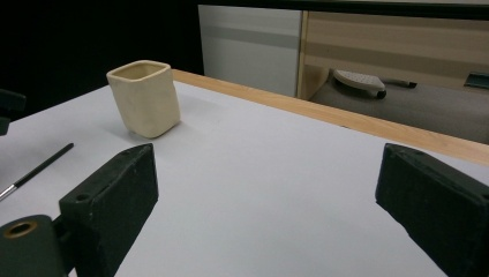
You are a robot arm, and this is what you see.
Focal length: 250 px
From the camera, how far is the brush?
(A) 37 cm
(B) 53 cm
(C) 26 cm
(A)

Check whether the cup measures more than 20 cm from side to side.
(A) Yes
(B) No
(B)

